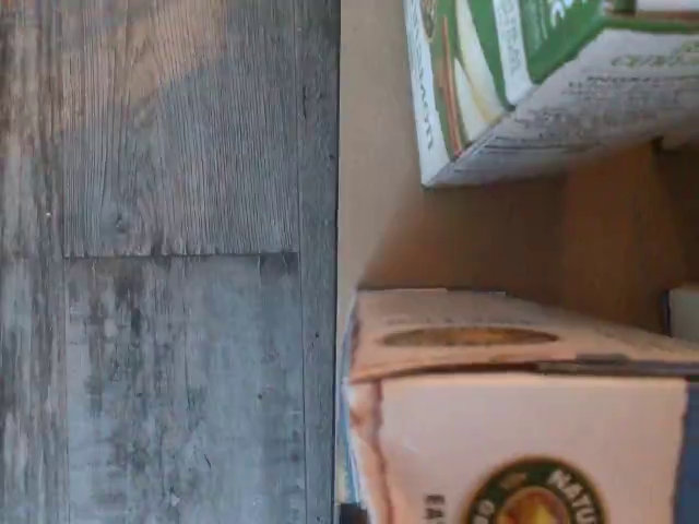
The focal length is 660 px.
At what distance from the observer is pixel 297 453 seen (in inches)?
14.63

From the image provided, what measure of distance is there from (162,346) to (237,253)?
6.7 cm

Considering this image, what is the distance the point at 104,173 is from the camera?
372 millimetres

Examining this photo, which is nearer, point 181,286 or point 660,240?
point 660,240

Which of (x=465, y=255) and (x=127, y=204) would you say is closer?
(x=465, y=255)

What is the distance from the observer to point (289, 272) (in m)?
0.371

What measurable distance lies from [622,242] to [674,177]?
0.037 m

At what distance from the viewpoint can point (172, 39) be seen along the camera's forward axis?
37.1 cm

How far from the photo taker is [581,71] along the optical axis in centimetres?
11.0

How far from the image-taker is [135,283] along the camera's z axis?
372 mm

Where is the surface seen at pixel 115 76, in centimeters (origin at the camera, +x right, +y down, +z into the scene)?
(-13.7, -11.0, 37.2)

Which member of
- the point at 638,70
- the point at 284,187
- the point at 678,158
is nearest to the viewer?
the point at 638,70

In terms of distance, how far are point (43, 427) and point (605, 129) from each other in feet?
1.119

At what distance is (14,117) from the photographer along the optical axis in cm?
37.3

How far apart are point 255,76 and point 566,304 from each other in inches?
8.27

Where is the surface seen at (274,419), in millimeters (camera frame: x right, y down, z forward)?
(-47, 82, 371)

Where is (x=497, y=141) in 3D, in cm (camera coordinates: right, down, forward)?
(3.6, -3.5, 17.3)

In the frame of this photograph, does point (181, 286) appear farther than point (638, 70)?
Yes

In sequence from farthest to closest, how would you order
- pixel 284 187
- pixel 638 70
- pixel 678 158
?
pixel 284 187 → pixel 678 158 → pixel 638 70

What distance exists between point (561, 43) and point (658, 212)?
212mm

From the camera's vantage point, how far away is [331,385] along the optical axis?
0.371m

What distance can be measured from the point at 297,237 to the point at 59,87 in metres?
0.158

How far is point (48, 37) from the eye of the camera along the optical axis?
14.67 inches
